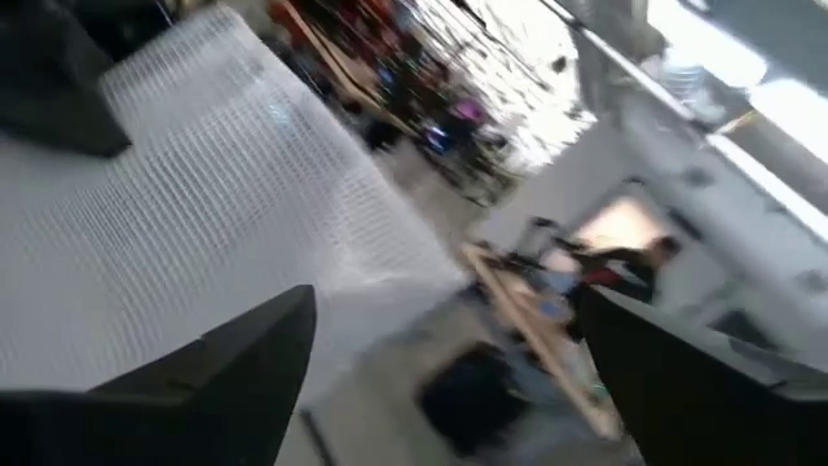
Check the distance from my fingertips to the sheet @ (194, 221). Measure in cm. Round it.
About 11 centimeters

